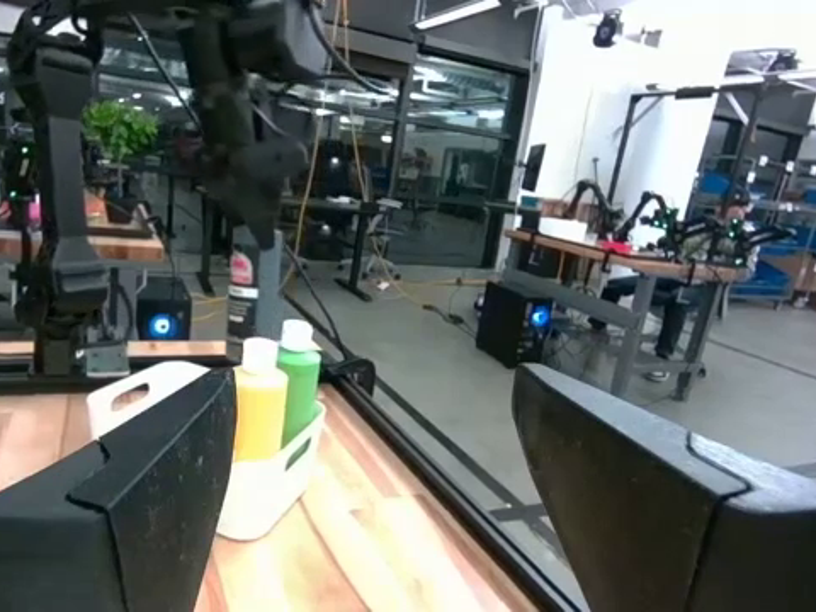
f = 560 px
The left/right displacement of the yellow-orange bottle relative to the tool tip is 7.1 cm to the left.
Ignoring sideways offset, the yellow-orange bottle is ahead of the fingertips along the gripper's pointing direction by 29.1 cm.
